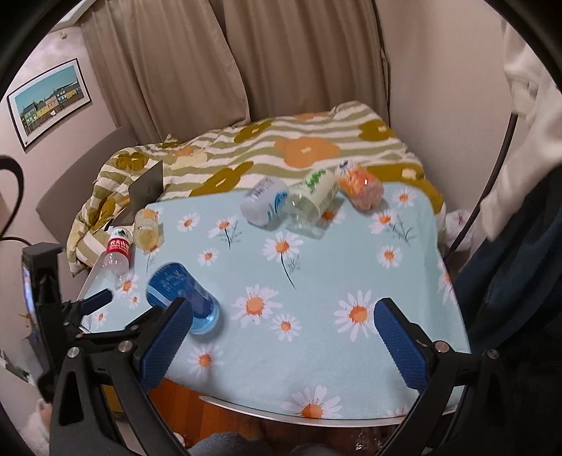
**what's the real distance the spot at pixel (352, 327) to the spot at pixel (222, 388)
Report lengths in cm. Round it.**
17 centimetres.

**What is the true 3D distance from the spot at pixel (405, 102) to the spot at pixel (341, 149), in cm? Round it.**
59 centimetres.

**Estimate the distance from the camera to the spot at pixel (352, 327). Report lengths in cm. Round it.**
23 centimetres.

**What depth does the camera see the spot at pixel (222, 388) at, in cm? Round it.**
21 centimetres.

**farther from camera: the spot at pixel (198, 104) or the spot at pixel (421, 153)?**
The spot at pixel (198, 104).

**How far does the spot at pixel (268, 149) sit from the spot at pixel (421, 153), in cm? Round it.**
78 centimetres.

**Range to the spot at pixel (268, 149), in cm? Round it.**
92 centimetres.

